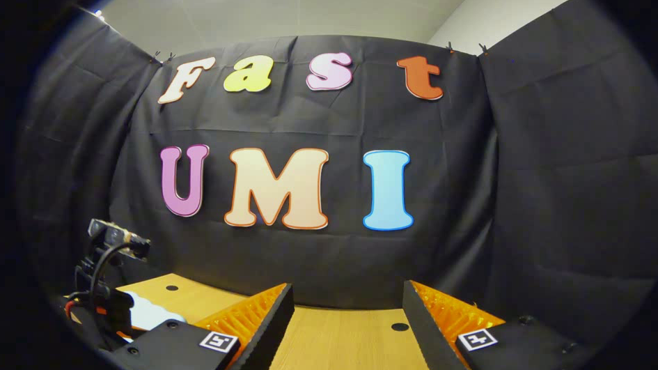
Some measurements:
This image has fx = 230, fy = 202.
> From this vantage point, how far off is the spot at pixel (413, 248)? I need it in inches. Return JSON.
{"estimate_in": 28.0}
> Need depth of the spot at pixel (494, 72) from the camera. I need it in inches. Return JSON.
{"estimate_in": 29.2}
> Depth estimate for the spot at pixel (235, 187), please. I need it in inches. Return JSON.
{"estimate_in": 29.6}
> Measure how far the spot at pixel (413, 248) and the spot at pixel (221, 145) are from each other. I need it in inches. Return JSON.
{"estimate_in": 32.5}
